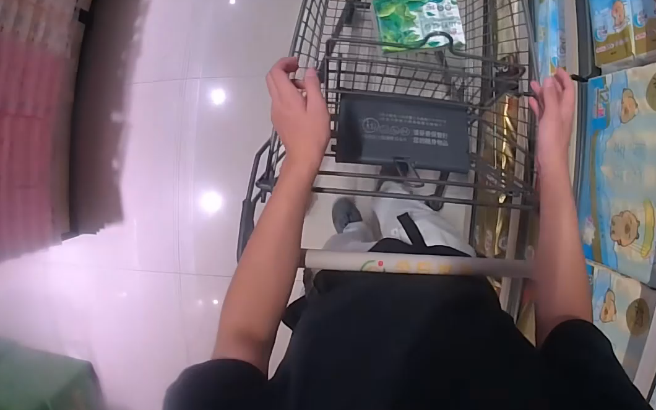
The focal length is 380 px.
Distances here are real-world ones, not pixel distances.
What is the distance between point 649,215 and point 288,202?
0.63m

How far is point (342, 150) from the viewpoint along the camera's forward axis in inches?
27.71

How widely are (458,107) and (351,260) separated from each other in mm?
407

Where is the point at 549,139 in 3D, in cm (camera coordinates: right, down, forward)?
(28.8, -9.5, 44.0)

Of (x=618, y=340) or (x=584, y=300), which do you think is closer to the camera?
(x=584, y=300)

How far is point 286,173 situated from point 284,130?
0.187 ft

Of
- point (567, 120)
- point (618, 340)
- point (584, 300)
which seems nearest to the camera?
point (584, 300)

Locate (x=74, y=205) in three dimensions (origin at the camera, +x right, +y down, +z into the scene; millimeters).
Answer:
(-1118, -32, 1408)

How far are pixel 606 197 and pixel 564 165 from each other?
13.70 inches

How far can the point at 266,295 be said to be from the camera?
0.43 meters

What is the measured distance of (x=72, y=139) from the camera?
4.585 ft

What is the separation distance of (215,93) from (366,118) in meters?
3.48

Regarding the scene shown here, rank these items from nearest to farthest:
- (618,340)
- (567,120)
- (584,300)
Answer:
(584,300), (567,120), (618,340)

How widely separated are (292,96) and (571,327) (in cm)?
41.7

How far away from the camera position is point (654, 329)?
16.62 inches

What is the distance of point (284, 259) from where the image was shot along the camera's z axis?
0.45 metres

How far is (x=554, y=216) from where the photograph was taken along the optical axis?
42.1 cm

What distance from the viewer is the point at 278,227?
18.05 inches

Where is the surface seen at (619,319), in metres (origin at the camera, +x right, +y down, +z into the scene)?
(0.587, 0.218, 0.582)

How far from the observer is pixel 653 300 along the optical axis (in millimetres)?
490

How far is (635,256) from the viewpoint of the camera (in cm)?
54.1
